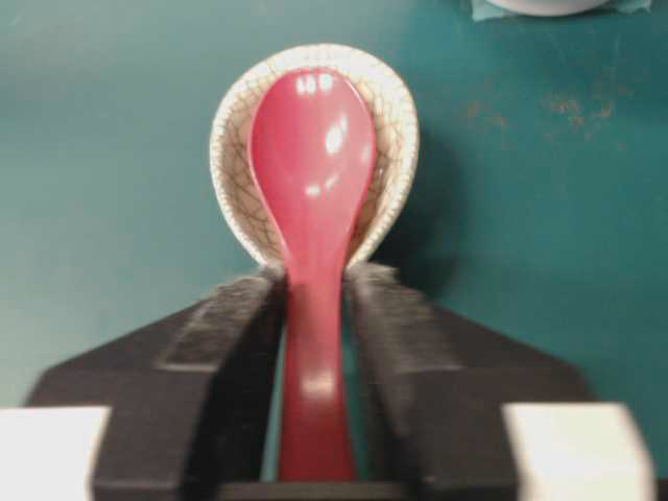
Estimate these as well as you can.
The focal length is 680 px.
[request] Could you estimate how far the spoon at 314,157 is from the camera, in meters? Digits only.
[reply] 0.211
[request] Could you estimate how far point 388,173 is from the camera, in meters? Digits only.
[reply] 0.205
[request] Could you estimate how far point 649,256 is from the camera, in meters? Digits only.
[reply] 0.197
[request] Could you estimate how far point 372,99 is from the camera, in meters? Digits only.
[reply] 0.213
